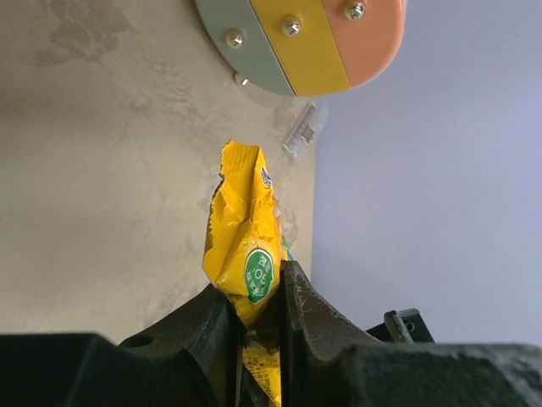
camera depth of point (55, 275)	13 in
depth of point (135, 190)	16 in
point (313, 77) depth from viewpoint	19 in
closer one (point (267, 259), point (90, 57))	point (267, 259)
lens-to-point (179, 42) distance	18 in
